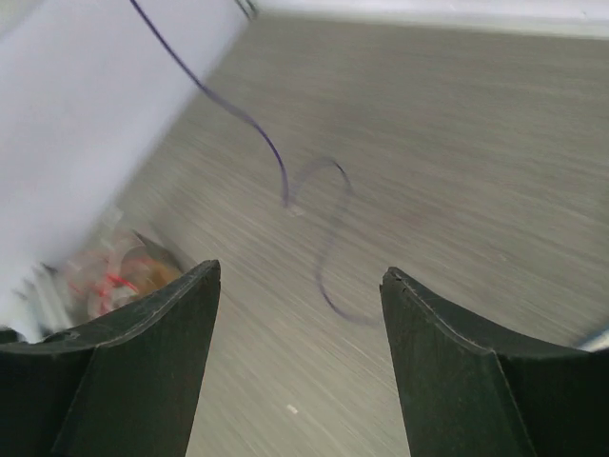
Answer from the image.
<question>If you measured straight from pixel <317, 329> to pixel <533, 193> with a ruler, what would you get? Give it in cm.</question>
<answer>approx. 26.4 centimetres</answer>
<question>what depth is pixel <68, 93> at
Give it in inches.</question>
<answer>approx. 27.1 inches</answer>
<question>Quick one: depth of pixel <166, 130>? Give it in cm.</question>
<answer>approx. 77.0 centimetres</answer>
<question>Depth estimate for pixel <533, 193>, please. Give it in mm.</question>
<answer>approx. 366 millimetres</answer>
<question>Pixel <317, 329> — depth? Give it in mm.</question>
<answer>approx. 416 millimetres</answer>
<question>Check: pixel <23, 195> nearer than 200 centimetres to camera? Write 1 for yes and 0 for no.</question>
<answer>1</answer>
